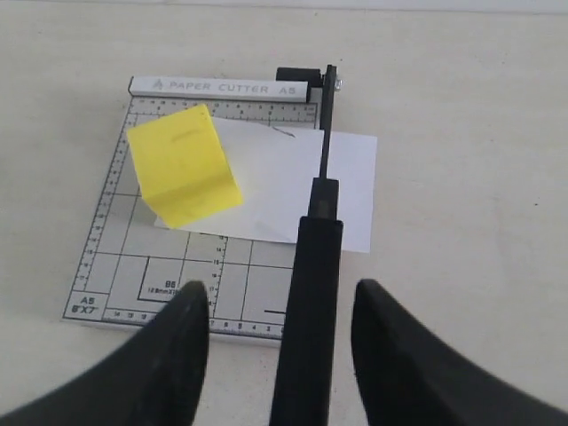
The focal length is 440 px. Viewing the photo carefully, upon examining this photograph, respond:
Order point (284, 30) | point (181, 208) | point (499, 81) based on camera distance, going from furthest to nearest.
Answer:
point (284, 30), point (499, 81), point (181, 208)

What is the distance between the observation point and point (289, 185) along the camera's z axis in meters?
0.35

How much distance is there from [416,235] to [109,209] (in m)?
0.25

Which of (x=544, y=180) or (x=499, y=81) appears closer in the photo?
(x=544, y=180)

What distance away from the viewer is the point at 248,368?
0.33m

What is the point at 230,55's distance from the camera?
1.542ft

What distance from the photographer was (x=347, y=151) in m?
0.40

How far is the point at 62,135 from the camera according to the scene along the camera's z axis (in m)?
0.44

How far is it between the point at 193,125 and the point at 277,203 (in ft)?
0.29

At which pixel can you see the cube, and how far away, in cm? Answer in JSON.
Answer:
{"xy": [185, 166], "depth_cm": 30.0}

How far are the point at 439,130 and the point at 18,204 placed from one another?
397 millimetres

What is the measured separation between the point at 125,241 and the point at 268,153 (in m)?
0.13

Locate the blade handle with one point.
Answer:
(310,301)

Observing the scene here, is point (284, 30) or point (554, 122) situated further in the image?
point (284, 30)

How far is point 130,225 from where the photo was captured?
34.9 centimetres

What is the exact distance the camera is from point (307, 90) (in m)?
0.39

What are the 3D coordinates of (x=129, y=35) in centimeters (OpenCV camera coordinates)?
(-17.3, -17.8, 49.7)

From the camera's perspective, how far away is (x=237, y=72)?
0.46 metres

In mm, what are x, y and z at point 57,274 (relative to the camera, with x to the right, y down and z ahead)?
(-192, 69, 377)
